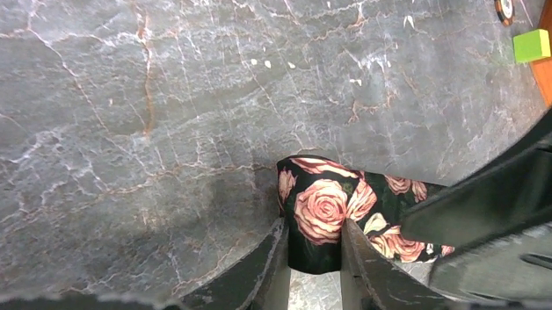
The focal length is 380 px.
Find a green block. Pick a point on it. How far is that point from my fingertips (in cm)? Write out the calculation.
Where the fingertips would meet: at (315, 227), depth ≈ 14.9 cm
Green block: at (530, 42), depth ≈ 35.6 cm
Forward = object depth − fingertip depth = 35.6 − 14.9 = 20.7 cm
Right of the fingertips ≈ 20.0 cm
Down from the fingertips ≈ -14.9 cm
Distance = √(forward² + right² + down²) = √(20.7² + 20.0² + (-14.9)²) = 32.4 cm
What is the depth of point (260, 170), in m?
0.163
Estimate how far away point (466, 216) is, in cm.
18.7
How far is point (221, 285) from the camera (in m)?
0.083
